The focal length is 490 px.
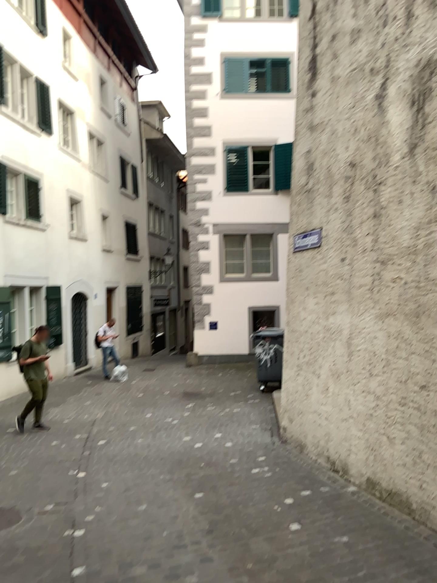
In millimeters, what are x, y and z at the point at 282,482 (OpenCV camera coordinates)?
(631, 1937, 4875)

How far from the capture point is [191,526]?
408 cm

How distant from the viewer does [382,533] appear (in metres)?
3.63

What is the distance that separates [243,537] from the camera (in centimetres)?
378

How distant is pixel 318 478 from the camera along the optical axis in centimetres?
489

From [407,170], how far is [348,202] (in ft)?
3.64

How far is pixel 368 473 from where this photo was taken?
14.3 feet

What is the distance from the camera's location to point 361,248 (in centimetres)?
462

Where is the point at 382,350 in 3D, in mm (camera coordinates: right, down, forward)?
(1403, 524, 4180)

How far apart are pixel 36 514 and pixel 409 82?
197 inches

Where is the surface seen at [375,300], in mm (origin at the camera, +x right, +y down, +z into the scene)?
(1388, 96, 4316)

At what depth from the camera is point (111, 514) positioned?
445 cm

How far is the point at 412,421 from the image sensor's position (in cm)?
375

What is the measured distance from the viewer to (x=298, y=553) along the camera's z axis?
3436mm
